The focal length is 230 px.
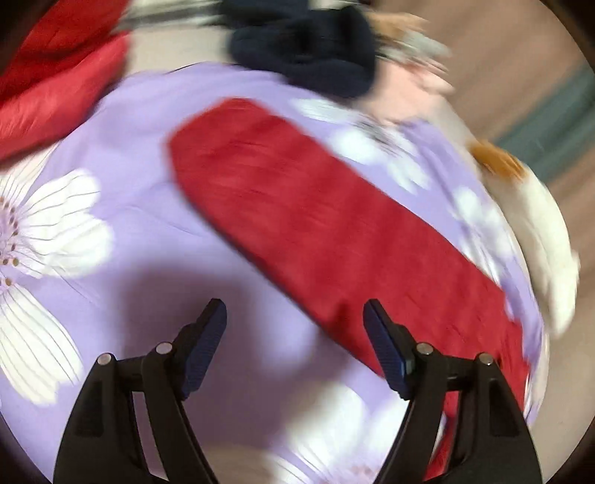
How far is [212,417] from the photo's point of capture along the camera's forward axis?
9.5cm

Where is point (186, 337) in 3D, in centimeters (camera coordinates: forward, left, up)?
(7.6, 4.3, -3.6)

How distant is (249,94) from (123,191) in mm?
188

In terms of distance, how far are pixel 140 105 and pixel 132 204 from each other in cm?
12.4

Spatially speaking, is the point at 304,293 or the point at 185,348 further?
the point at 304,293

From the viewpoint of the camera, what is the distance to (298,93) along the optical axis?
10.76 inches

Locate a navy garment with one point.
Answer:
(305, 41)

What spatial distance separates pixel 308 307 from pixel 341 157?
178mm

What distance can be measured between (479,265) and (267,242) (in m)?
0.369

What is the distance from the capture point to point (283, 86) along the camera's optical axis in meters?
0.267

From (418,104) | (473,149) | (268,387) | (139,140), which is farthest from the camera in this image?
(473,149)

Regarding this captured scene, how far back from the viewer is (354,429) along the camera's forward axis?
12.0 centimetres

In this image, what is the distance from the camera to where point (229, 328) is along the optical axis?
125 mm

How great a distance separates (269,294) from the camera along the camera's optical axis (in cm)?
14.4

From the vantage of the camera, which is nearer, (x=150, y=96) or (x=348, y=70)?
(x=150, y=96)

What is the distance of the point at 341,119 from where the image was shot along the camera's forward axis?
0.282 metres

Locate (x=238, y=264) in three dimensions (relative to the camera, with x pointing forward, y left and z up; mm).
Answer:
(144, 38, -13)

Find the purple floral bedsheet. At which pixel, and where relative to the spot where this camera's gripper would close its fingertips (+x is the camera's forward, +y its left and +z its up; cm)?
(123,156), offset (0.0, 13.6, 10.3)

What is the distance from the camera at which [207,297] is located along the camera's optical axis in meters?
0.127
